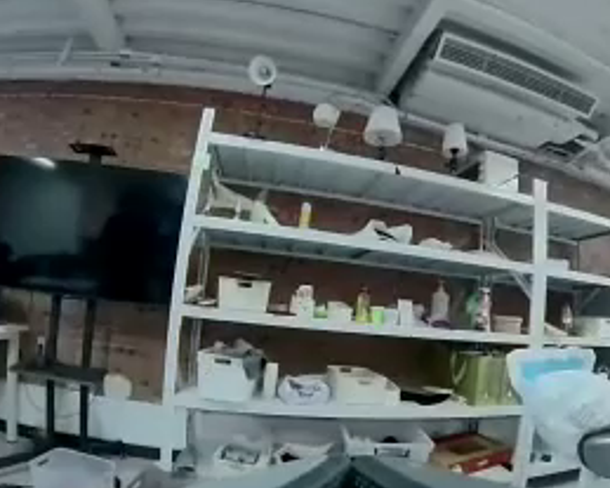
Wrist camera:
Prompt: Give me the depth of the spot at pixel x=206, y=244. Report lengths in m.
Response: 2.22 m.

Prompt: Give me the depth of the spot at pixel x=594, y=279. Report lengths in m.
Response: 1.95 m.

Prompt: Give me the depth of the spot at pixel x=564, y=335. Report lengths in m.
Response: 1.87 m.

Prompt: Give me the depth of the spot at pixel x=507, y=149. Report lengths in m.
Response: 2.59 m.

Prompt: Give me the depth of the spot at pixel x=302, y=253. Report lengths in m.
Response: 2.28 m.

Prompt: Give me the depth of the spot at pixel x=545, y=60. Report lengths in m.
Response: 2.03 m.

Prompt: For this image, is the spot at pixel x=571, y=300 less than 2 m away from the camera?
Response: No.

